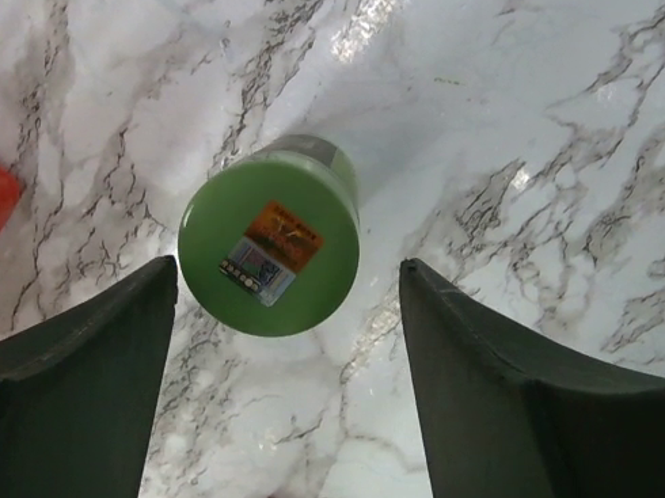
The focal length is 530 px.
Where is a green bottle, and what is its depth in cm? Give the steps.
Position in the image: (269, 228)
Edge pixels: (177, 240), (358, 232)
Apparent size = √((358 − 177)² + (240 − 232)²) = 181 px
Physical size ≈ 4.7 cm
Distance = focal length × physical size / apparent size = 530 × 4.7 / 181 = 13.8 cm
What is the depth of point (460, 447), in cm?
8.8
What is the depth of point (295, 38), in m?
0.23
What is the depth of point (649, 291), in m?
0.24
